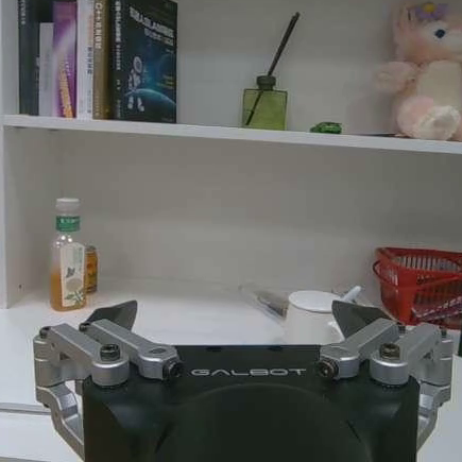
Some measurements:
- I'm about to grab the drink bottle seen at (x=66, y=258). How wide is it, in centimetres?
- Something like 5.6 centimetres.
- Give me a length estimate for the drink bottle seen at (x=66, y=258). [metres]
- 0.197 metres end to end.
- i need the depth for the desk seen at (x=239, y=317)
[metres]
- 0.764 metres.
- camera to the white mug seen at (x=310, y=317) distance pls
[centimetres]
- 57.5 centimetres, roughly.
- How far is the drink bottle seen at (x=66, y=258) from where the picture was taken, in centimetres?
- Depth: 71.5 centimetres.
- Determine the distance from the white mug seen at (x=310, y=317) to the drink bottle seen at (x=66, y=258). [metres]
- Somewhere around 0.414 metres.
